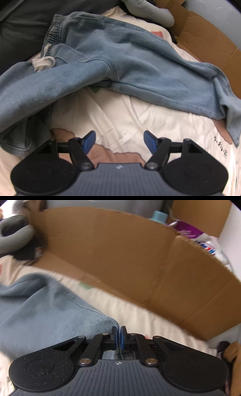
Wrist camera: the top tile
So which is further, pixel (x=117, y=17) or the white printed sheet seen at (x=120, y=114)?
That's pixel (x=117, y=17).
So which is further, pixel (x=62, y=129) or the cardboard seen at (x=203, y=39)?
That's the cardboard seen at (x=203, y=39).
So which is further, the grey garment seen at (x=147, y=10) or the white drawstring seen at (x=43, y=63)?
That's the grey garment.
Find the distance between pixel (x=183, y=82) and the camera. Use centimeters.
Approximately 29.3 cm.
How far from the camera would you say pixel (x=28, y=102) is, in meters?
0.103 m or so.
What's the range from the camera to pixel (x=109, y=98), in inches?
Roughly 8.9 in from the viewpoint.
